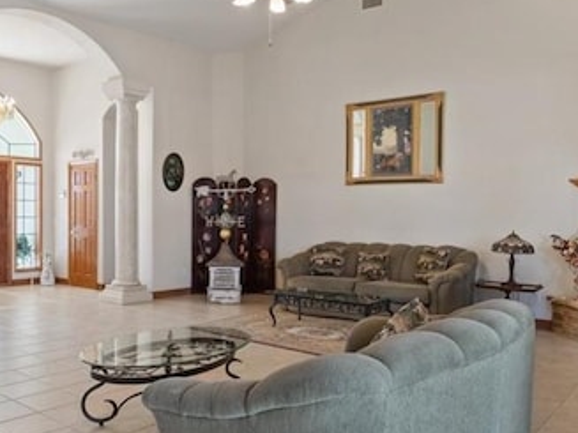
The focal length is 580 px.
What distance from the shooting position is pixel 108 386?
4144 mm

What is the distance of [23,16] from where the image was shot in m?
6.97

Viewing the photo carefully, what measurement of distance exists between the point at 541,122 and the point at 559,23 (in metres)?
1.09

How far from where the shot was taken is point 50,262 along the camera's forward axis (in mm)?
10285

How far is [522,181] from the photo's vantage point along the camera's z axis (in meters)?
6.98

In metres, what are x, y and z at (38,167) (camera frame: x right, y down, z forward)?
(-4.59, -0.90, 10.25)

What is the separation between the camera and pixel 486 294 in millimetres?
7230

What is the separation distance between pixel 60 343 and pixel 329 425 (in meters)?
4.54

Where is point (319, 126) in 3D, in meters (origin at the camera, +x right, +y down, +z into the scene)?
(0.42, -1.31, 8.57)

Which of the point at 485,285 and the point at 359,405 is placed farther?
the point at 485,285

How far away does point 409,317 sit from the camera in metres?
2.78

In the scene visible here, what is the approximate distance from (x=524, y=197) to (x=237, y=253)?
4.16 metres

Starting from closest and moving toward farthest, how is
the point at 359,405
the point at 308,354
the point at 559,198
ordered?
the point at 359,405 → the point at 308,354 → the point at 559,198

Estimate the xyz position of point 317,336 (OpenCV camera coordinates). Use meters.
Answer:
(0.28, 1.24, 6.00)

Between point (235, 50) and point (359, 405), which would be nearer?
point (359, 405)

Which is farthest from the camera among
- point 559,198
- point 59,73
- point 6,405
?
point 59,73

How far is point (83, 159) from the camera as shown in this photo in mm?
9806

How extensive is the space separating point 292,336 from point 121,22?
4.86m

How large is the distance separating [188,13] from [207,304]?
4006 mm

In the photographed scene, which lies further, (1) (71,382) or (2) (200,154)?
(2) (200,154)

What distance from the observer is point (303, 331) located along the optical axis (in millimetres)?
6250

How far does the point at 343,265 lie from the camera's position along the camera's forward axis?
7737 millimetres

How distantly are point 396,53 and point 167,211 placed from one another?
394cm
